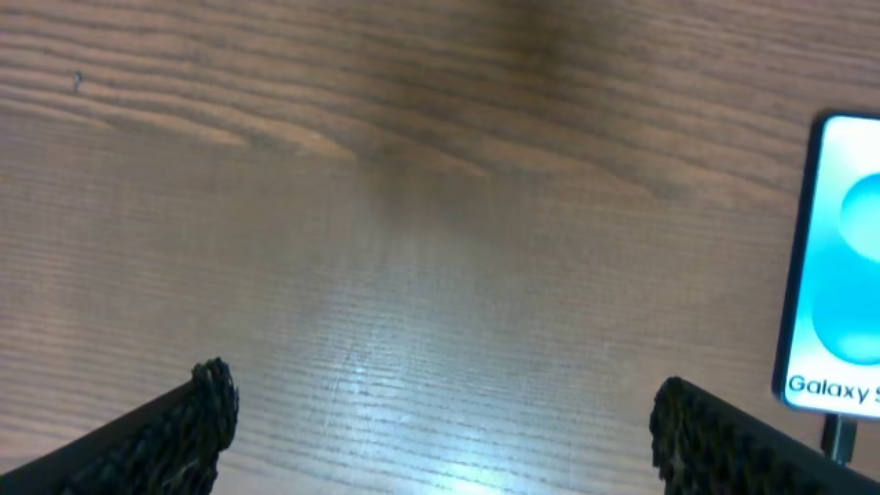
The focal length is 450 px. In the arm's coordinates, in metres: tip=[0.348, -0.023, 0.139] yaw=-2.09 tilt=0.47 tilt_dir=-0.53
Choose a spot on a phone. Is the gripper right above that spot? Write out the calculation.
Phone: pixel (827, 371)
Where the gripper would land: (438, 312)
Error right in the picture ≈ 0.210 m
Error up in the picture ≈ -0.029 m
Picture right, in the arm's axes = (cos(yaw), sin(yaw)) = (cos(-2.09), sin(-2.09)) = (-0.496, -0.868)
Picture up, in the arm's axes = (-sin(yaw), cos(yaw)) = (0.868, -0.496)
Move = error right · picture right + error up · picture up = 0.210 · (-0.496, -0.868) + (-0.029) · (0.868, -0.496) = (-0.129, -0.168) m
Goal = tip + move = (0.348, -0.023) + (-0.129, -0.168) = (0.219, -0.191) m
Distance to move = √((-0.129)² + (-0.168)²) = 0.212 m
Lined up (within 0.02 m)? 0.212 ≥ 0.02, so no
